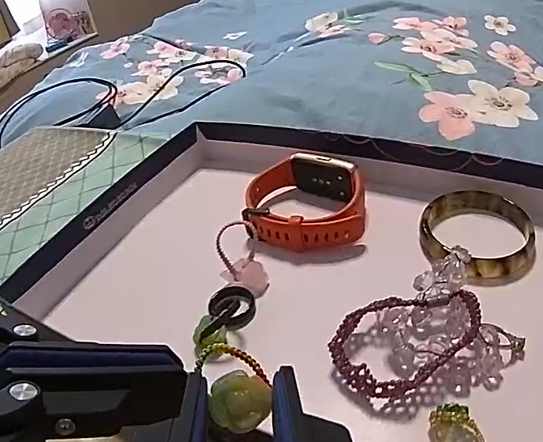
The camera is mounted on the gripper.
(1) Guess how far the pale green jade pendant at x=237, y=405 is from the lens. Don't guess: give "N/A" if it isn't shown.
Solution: Roughly 4.8 inches.
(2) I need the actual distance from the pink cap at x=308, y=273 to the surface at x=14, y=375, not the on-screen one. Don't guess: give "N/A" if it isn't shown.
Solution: N/A
